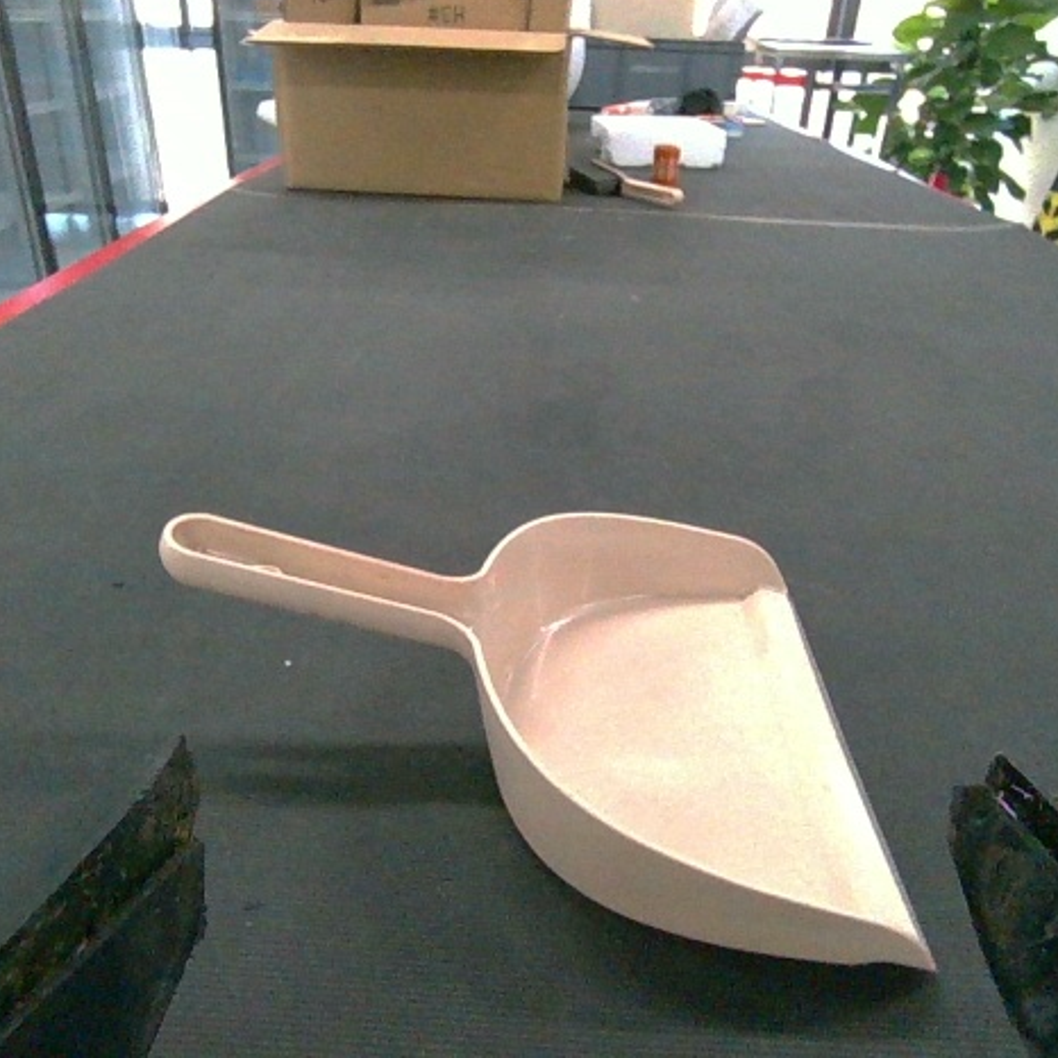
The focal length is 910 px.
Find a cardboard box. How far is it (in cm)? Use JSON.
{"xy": [432, 3], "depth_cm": 135.8}
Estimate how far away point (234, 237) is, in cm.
125.5
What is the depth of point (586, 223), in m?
1.33
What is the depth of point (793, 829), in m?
0.35
